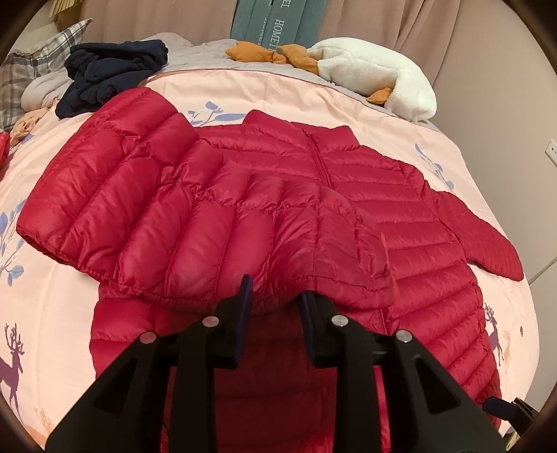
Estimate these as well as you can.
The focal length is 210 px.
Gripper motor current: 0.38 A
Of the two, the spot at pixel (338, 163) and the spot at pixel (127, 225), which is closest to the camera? The spot at pixel (127, 225)
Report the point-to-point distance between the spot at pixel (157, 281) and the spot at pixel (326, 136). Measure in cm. ~30.4 cm
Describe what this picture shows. A red quilted jacket is spread out on a bed with a pale patterned cover, with black gripper fingers in front of it and a plush toy, a dark folded garment and a plaid pillow behind it.
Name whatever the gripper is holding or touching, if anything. The red quilted jacket
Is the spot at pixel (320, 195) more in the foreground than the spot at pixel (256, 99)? Yes
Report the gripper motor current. The gripper motor current is 0.38 A.
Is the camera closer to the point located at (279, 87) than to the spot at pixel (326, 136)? No
